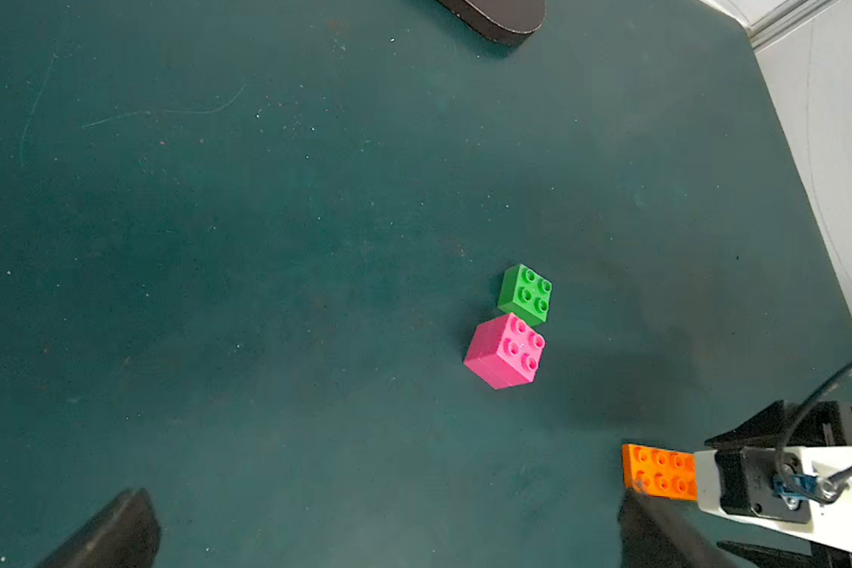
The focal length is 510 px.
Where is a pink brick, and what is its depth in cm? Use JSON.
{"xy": [507, 348], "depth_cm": 32.1}
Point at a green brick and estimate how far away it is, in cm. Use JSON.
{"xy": [527, 288], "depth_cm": 37.0}
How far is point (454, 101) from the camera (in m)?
0.431
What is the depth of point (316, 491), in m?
0.275
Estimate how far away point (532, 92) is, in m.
0.486
